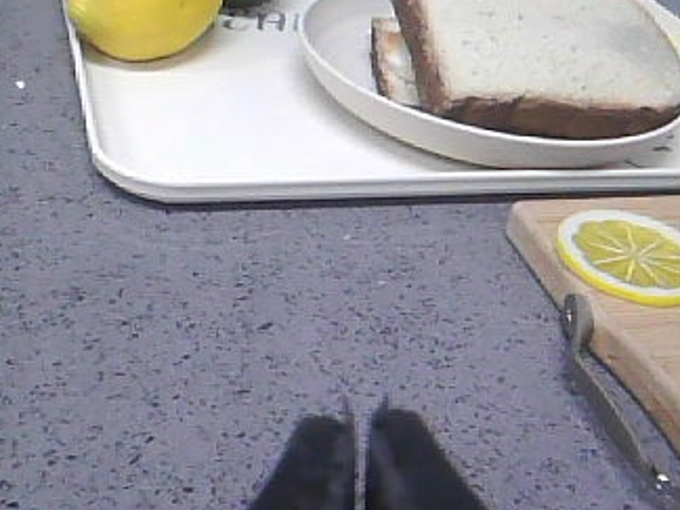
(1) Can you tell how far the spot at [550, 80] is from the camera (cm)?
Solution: 46.4 centimeters
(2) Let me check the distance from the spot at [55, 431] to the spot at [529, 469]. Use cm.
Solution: 13.9 centimeters
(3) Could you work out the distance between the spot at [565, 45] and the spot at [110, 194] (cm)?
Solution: 22.6 centimeters
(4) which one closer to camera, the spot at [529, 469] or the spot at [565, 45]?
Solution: the spot at [529, 469]
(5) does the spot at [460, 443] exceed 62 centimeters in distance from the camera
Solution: no
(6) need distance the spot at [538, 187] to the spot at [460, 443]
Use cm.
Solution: 17.1 centimeters
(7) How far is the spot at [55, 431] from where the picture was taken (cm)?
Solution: 29.4 centimeters
